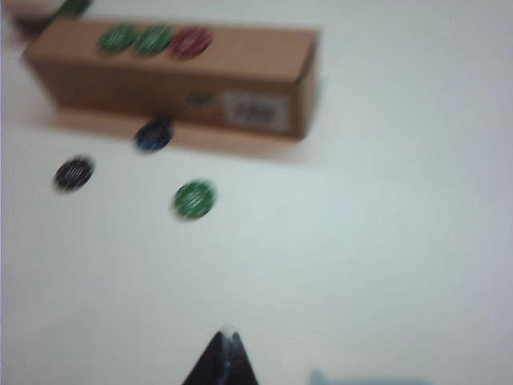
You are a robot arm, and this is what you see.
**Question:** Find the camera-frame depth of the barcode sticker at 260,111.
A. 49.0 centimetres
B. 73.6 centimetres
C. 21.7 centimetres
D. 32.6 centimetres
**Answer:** D. 32.6 centimetres

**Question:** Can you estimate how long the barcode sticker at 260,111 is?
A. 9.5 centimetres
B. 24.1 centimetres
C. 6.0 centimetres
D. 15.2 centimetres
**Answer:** C. 6.0 centimetres

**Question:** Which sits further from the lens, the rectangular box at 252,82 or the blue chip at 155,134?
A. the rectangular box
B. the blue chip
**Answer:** B. the blue chip

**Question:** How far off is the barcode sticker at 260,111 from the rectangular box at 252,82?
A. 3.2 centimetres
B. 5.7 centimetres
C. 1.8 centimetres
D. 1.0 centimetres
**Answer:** A. 3.2 centimetres

